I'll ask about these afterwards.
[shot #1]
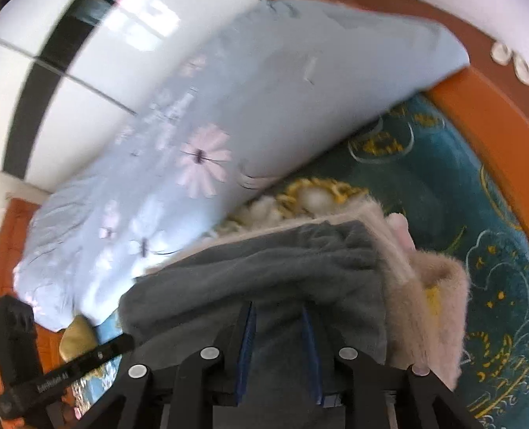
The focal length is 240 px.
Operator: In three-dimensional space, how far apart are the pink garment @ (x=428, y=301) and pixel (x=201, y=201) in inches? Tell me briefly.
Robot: Measured point to point, the pink garment @ (x=428, y=301) and pixel (x=201, y=201) are 14.6 in apart.
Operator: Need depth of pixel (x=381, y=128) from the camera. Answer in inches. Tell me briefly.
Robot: Measured from the camera, pixel (x=381, y=128) is 11.8 in away.
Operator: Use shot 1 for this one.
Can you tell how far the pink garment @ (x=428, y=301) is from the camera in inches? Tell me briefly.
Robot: From the lens, the pink garment @ (x=428, y=301) is about 4.1 in away.
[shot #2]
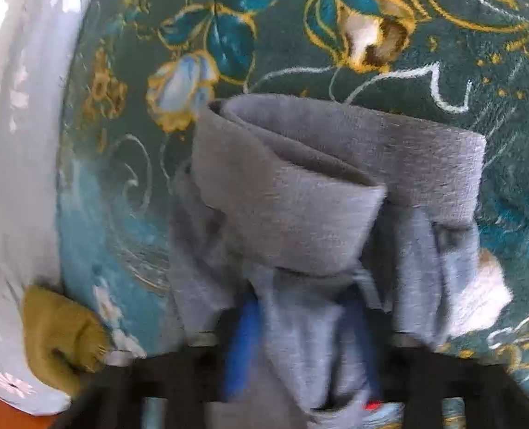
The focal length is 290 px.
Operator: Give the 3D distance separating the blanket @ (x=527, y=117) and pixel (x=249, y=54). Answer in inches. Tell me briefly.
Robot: Between the blanket @ (x=527, y=117) and pixel (x=249, y=54), the distance is 6.6 in.
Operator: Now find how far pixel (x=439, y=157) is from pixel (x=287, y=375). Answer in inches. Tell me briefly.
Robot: A straight line from pixel (x=287, y=375) to pixel (x=439, y=157) would be 4.6 in long.
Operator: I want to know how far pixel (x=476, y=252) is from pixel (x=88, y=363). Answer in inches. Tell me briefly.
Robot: Between pixel (x=476, y=252) and pixel (x=88, y=363), the distance is 22.0 in.
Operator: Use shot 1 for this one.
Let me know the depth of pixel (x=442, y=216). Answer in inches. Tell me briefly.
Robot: The camera is separated from pixel (x=442, y=216) by 8.5 in.
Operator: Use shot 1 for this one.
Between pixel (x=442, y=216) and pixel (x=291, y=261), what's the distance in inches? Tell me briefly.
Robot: The distance of pixel (x=442, y=216) from pixel (x=291, y=261) is about 8.2 in.
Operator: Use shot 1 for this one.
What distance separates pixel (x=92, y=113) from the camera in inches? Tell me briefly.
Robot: Seen from the camera, pixel (x=92, y=113) lies at a depth of 46.7 in.
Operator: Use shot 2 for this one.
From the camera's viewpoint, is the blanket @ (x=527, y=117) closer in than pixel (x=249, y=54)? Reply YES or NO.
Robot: YES.
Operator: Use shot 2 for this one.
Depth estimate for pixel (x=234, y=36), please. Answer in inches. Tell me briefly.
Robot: Pixel (x=234, y=36) is at a depth of 6.5 in.
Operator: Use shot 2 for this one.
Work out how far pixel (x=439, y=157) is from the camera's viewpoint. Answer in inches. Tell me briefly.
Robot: In camera coordinates, pixel (x=439, y=157) has a depth of 4.1 in.
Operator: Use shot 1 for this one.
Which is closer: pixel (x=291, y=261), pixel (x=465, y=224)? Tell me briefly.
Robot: Checking pixel (x=291, y=261) against pixel (x=465, y=224), the one with less depth is pixel (x=291, y=261).
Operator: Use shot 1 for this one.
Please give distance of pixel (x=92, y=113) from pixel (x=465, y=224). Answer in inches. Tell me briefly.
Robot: The distance separating pixel (x=92, y=113) and pixel (x=465, y=224) is roughly 71.7 in.
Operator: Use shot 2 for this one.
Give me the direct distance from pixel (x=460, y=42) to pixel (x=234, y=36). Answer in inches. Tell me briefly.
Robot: The actual distance between pixel (x=460, y=42) and pixel (x=234, y=36) is close to 5.6 in.
